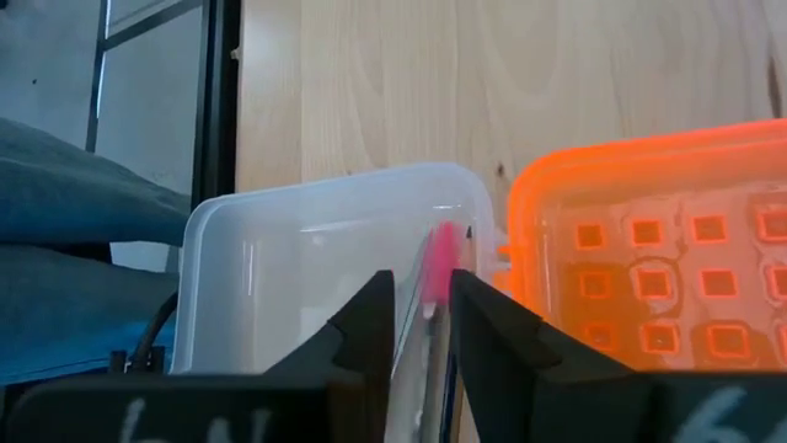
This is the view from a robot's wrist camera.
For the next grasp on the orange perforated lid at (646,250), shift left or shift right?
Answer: Confirmed: right.
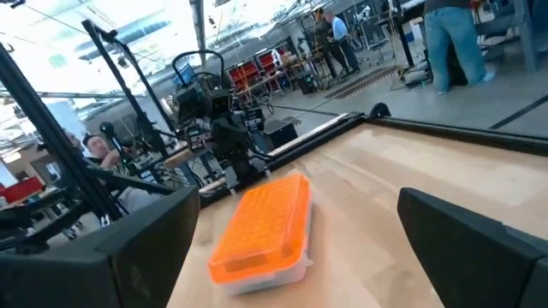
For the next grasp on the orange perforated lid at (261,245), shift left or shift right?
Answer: Confirmed: left.
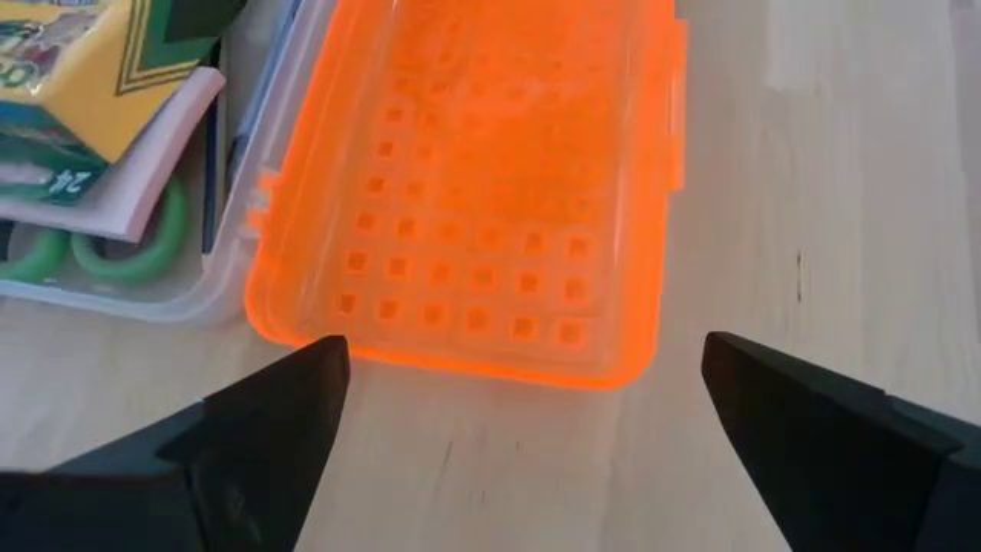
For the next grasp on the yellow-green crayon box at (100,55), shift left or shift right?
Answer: Confirmed: left.
